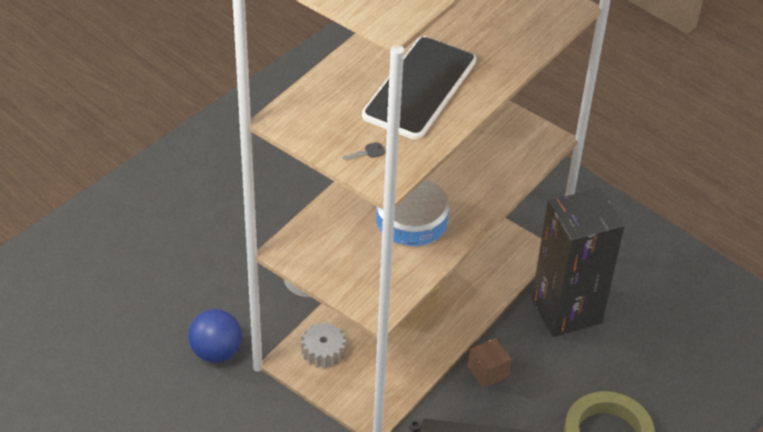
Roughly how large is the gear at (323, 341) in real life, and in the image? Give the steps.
Physical span ~ 5.7 cm
Edges: (323, 324), (323, 368)
Span in the image = 368 - 324 = 44 px
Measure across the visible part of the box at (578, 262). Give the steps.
Physical span ~ 9.7 cm
Edges: (538, 256), (613, 268)
Span in the image = sqrt((613 - 538)**2 + (268 - 256)**2) = 76 px
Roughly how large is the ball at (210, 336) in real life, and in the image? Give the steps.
Physical span ~ 6.5 cm
Edges: (188, 336), (241, 336)
Span in the image = 241 - 188 = 53 px
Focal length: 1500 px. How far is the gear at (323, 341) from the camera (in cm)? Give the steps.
Depth = focal length * physical span / span in the image = 1500 * 5.7 / 44 = 194.3 cm
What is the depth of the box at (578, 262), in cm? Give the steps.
Depth = focal length * physical span / span in the image = 1500 * 9.7 / 76 = 191.4 cm
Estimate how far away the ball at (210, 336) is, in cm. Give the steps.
Depth = focal length * physical span / span in the image = 1500 * 6.5 / 53 = 184.0 cm
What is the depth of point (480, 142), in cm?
185.7
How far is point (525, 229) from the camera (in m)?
2.047
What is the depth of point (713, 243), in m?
3.278
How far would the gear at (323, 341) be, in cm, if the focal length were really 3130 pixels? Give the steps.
Depth = focal length * physical span / span in the image = 3130 * 5.7 / 44 = 405.5 cm
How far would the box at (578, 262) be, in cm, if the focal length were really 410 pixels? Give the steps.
Depth = focal length * physical span / span in the image = 410 * 9.7 / 76 = 52.3 cm
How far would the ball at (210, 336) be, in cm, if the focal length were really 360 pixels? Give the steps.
Depth = focal length * physical span / span in the image = 360 * 6.5 / 53 = 44.2 cm
